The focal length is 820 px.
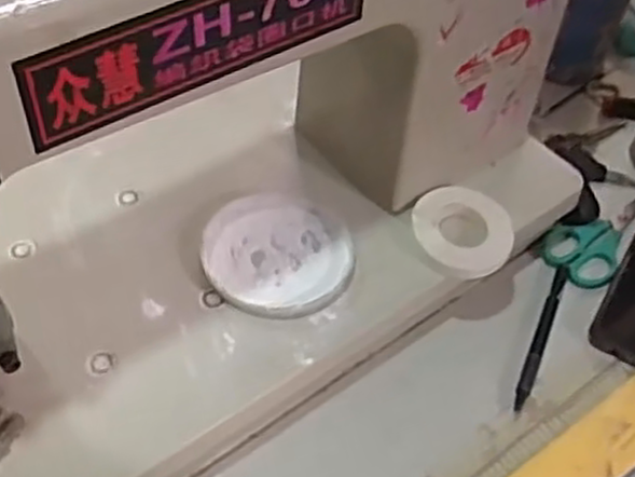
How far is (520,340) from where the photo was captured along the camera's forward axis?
54.8 cm

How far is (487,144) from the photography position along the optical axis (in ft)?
1.831

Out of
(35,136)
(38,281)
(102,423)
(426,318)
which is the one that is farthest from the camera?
(426,318)

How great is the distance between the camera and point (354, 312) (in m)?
0.488

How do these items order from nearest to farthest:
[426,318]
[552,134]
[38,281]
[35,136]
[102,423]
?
[35,136] < [102,423] < [38,281] < [426,318] < [552,134]

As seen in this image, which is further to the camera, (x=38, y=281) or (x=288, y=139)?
(x=288, y=139)

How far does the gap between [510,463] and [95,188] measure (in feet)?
1.031

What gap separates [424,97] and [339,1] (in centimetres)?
11.0

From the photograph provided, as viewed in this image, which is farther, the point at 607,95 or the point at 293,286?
the point at 607,95

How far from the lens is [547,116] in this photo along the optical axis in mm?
697

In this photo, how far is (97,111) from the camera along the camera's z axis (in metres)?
0.327

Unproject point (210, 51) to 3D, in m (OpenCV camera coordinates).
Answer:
(-0.045, -0.079, 0.346)

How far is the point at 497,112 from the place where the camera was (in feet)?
1.774

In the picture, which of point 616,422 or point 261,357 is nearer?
point 261,357

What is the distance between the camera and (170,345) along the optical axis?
46.5cm

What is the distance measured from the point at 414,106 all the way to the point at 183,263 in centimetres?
16.7

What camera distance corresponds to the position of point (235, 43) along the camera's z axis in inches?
13.85

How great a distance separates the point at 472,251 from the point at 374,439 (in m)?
0.128

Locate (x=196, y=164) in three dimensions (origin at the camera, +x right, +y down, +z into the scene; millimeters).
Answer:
(-83, -51, 561)

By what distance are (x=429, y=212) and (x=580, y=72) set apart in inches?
10.80

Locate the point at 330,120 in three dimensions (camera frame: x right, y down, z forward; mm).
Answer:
(8, -76, 535)

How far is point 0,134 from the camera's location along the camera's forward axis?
305mm

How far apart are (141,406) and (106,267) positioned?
10.0 centimetres
